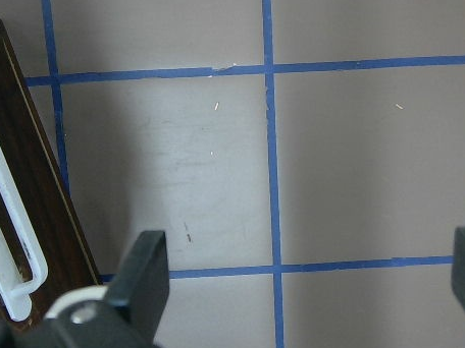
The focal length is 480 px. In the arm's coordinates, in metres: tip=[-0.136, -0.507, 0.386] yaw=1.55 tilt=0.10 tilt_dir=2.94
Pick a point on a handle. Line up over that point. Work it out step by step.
Handle: at (14, 289)
Spot straight below the gripper: (287, 123)
Error right in the image: about -0.225 m
Error up in the image: about -0.116 m
Image right, in the arm's axes = (cos(yaw), sin(yaw)) = (cos(1.55), sin(1.55)) = (0.021, 1.000)
Image up, in the arm's axes = (-sin(yaw), cos(yaw)) = (-1.000, 0.021)
Move = error right * image right + error up * image up = -0.225 * (0.021, 1.000) + (-0.116) * (-1.000, 0.021) = (0.111, -0.227) m
Target = tip + move = (-0.136, -0.507) + (0.111, -0.227) = (-0.025, -0.734) m
Length of the move = sqrt(0.111^2 + (-0.227)^2) = 0.253 m
Already lined up (within 0.02 m)? 0.253 >= 0.02, so no
